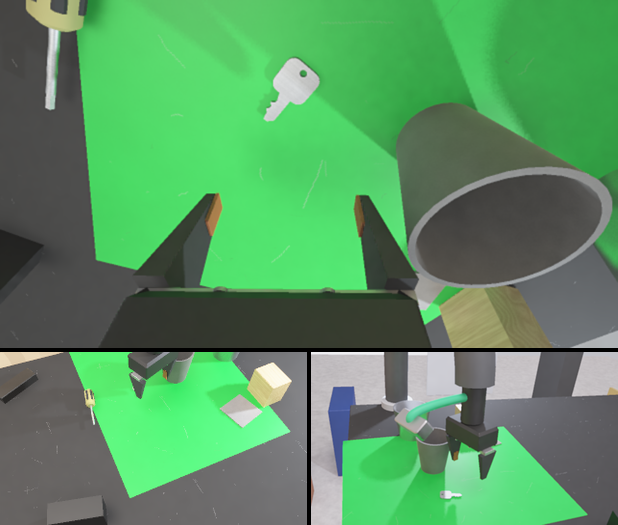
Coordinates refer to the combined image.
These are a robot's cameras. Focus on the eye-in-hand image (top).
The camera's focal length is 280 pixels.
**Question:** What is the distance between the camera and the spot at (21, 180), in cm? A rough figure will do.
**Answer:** 20

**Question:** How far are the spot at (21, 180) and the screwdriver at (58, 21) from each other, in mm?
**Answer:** 148

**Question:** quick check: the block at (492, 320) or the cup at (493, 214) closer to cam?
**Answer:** cup

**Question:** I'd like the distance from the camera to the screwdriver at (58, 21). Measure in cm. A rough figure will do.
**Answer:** 12

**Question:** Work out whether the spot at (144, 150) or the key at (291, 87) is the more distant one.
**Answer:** spot at (144, 150)

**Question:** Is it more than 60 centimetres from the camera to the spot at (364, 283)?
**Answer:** no

